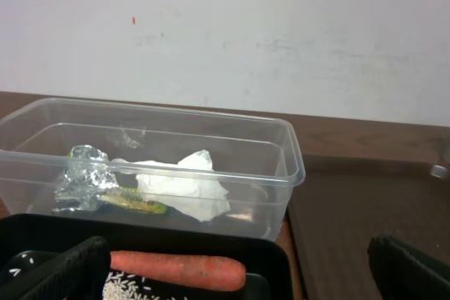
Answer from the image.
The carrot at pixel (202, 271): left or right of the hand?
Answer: Left.
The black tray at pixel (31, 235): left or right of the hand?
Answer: Left.
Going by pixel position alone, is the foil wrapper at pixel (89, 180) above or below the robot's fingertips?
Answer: Above.
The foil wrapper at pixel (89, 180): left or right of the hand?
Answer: Left.
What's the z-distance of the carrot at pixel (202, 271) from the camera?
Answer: 241 mm.
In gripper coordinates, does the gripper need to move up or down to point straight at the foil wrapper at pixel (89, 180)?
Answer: Down.
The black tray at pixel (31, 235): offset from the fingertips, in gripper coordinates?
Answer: Left by 202 mm; down by 116 mm; forward by 129 mm.
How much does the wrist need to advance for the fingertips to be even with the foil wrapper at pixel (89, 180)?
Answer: 148 mm.
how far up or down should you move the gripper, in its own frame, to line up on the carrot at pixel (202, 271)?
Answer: Down by 128 mm.
